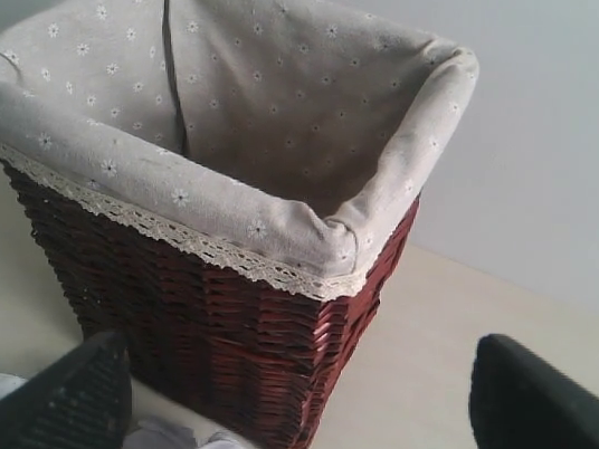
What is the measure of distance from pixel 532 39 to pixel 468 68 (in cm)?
16.2

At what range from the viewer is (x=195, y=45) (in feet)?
1.665

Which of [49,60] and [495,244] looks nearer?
[49,60]

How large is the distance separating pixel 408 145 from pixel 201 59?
273 millimetres

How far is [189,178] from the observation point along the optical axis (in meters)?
0.287

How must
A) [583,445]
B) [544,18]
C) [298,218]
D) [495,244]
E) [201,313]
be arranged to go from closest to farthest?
[583,445] < [298,218] < [201,313] < [544,18] < [495,244]

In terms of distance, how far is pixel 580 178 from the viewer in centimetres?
57.7

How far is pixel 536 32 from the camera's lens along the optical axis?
50.0 cm

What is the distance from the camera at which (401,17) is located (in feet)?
1.788

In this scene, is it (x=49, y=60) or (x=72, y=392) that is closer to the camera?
(x=72, y=392)

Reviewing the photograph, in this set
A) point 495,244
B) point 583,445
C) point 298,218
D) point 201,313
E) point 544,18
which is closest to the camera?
point 583,445

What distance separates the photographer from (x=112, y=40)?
17.81 inches

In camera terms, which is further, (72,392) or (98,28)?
(98,28)

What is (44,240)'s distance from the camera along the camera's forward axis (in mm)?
446

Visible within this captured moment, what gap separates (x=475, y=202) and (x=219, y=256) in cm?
43.8

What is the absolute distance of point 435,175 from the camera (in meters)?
0.661

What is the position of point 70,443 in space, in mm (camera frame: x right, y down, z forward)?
(-38, 36, 92)

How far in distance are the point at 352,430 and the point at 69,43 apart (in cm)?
44.9

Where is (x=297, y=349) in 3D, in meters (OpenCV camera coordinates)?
(-0.001, 0.082, 0.362)

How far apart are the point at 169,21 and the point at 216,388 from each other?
1.073 feet

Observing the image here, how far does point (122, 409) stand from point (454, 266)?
0.666 metres

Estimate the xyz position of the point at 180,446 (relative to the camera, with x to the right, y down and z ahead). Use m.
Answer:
(-0.112, 0.209, 0.523)

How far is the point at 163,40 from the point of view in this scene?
501mm
